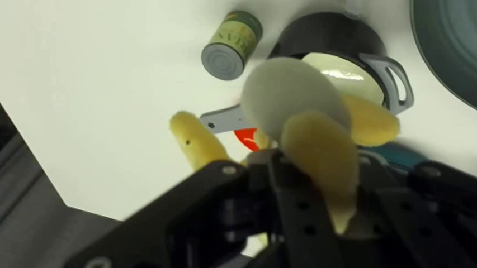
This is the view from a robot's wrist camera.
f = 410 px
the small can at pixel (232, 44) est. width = 1.6 in.
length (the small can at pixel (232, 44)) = 2.8 in.
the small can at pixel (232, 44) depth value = 14.7 in.
